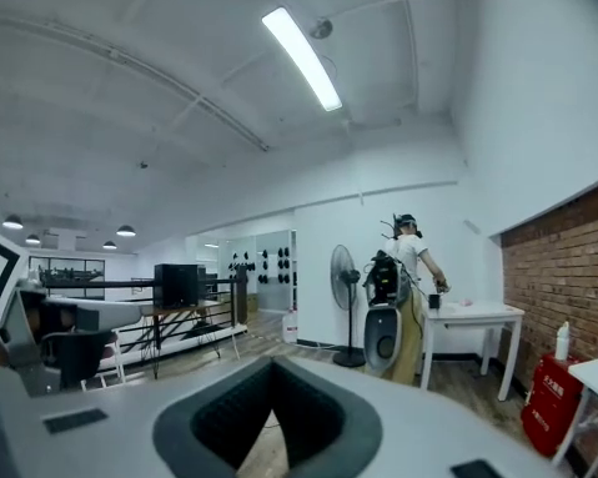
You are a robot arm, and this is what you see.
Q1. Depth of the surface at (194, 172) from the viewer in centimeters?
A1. Approximately 384cm.

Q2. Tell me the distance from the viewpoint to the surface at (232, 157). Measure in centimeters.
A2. 369cm from the camera.

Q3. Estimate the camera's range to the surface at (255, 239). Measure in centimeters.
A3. 517cm from the camera.

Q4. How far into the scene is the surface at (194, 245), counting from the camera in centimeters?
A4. Estimated at 409cm.

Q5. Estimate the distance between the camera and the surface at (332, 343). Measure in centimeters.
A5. Around 227cm.

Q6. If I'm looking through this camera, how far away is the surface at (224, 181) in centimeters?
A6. It's roughly 371cm from the lens.

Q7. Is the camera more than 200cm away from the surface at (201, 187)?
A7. Yes

